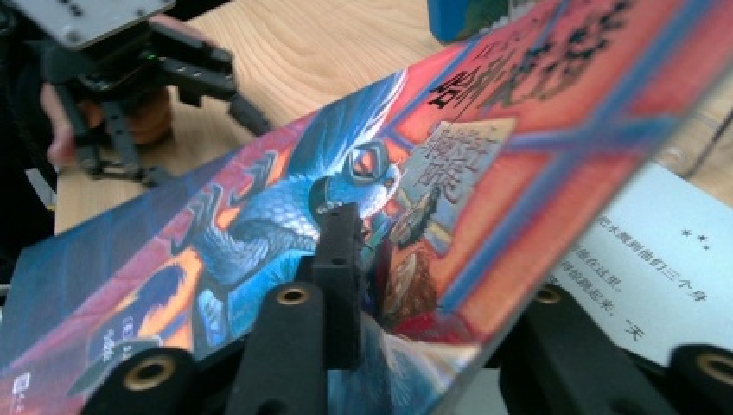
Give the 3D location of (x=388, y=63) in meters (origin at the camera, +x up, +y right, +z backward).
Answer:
(0.126, 0.019, -0.327)

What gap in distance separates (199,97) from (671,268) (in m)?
0.31

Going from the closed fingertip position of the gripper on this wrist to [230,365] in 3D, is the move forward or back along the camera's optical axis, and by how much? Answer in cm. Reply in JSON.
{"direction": "back", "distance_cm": 4.7}

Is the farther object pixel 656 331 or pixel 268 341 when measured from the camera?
pixel 656 331

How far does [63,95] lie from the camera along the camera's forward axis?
222 mm

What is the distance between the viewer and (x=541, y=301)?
0.07 m

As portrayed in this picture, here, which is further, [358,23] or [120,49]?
[358,23]

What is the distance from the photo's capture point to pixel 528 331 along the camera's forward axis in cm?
6.4

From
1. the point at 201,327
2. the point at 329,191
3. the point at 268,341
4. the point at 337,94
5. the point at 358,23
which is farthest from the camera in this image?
the point at 358,23

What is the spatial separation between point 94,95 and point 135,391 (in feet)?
0.80

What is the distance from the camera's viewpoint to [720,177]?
196mm

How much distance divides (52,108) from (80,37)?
7.5cm

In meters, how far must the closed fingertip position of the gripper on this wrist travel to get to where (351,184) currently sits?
0.03

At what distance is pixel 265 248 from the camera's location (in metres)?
0.13

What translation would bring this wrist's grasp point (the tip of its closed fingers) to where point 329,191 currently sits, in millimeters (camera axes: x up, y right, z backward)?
(13, -22, -28)

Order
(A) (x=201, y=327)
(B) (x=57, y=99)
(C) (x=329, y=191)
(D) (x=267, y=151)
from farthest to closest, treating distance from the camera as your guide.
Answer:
(B) (x=57, y=99)
(D) (x=267, y=151)
(C) (x=329, y=191)
(A) (x=201, y=327)

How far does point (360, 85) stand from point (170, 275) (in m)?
0.23

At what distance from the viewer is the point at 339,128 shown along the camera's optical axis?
162 millimetres

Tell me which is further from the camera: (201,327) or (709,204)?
(709,204)

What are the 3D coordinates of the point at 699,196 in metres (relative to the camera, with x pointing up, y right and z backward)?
(0.006, 0.171, -0.192)

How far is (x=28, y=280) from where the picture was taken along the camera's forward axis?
6.02 inches

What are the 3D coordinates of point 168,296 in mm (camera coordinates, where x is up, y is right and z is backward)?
(-33, -73, -138)

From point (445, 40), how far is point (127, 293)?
29.7 centimetres

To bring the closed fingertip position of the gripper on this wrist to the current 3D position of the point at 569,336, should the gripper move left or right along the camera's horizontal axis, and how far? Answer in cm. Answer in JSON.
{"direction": "right", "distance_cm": 2.4}

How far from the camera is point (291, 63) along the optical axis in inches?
14.31

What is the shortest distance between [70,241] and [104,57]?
12.5 cm

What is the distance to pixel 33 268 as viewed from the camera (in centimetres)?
15.7
